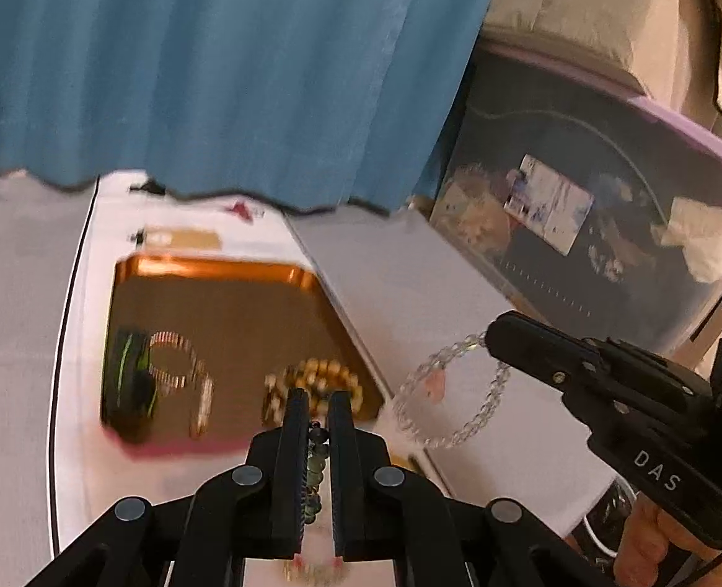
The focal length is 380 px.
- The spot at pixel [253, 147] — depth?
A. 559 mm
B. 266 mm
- A
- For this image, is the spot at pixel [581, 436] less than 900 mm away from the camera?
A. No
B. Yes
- B
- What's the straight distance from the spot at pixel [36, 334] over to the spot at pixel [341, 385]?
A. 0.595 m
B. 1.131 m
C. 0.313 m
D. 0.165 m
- C
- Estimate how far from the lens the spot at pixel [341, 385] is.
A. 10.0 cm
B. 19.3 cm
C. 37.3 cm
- C
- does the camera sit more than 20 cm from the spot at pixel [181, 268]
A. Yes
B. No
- A
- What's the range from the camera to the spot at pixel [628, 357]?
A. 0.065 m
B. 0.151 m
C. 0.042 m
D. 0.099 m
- B
